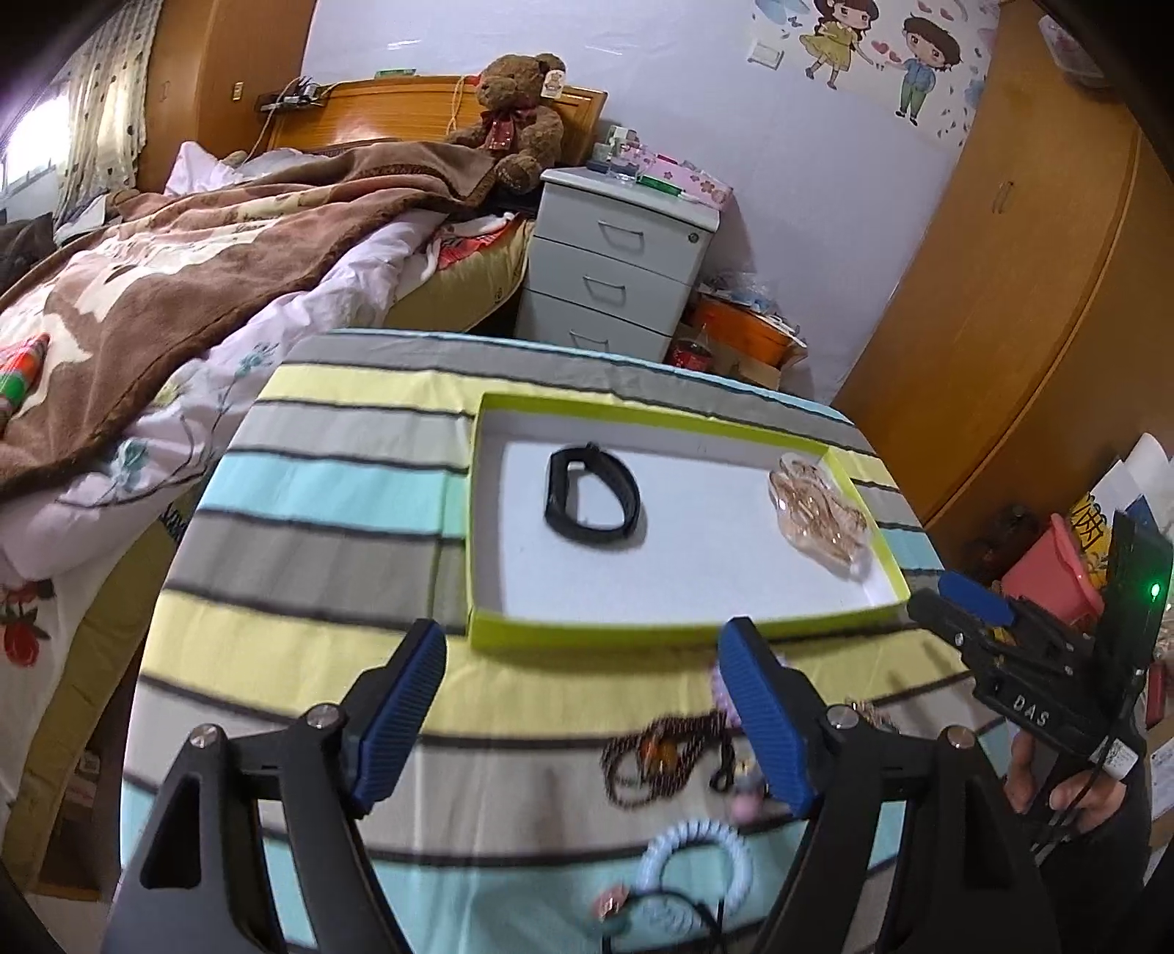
(1) If the teddy bear were perfectly sharp in this shot, would any blur on the black wristband come from it being behind the focus or in front of the focus?
Solution: in front of the focus
(2) If a function returns true when its first argument is nearer the camera, does `check(the black wristband, the teddy bear)` return true?
Solution: yes
(3) If rows were numbered upward starting from the bottom edge, which of the teddy bear or the black wristband would be in a lower-numbered row?
Solution: the black wristband
(4) To drag a selection box from the center of the teddy bear to the center of the black wristband in top-origin pixel coordinates, would the y displacement be positive or negative?
Solution: positive
